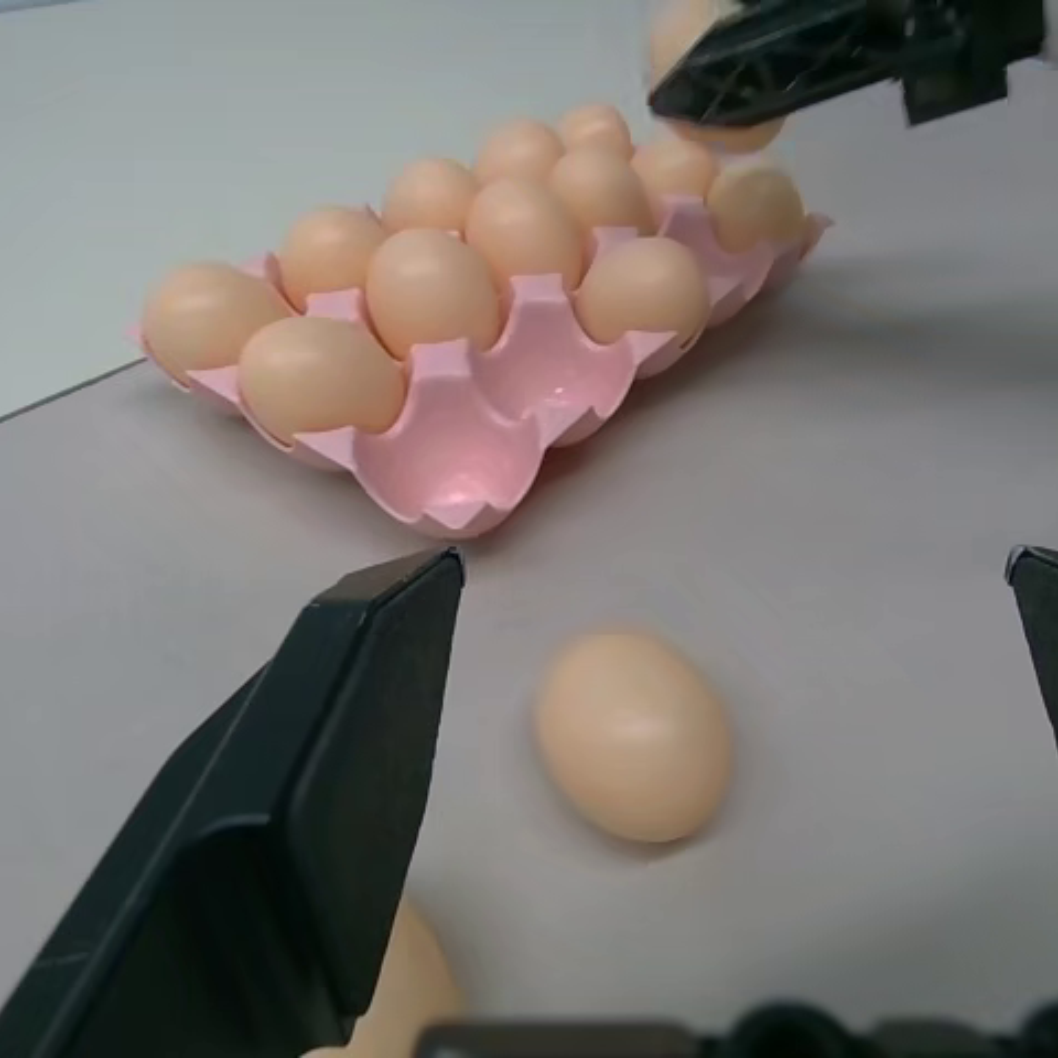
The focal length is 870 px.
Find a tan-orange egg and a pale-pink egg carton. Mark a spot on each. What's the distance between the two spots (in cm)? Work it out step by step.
Tan-orange egg: at (210, 307), depth ~ 25.0 cm
Pale-pink egg carton: at (457, 463), depth ~ 25.3 cm
Difference across the image ~ 8.6 cm
Depth difference = 25.3 - 25.0 = 0.3 cm
Distance = sqrt(difference across the image**2 + depth difference**2) = sqrt(8.6**2 + 0.3**2) = 8.6 cm
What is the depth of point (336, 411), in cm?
23.6
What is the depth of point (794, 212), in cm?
33.5
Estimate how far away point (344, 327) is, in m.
0.248
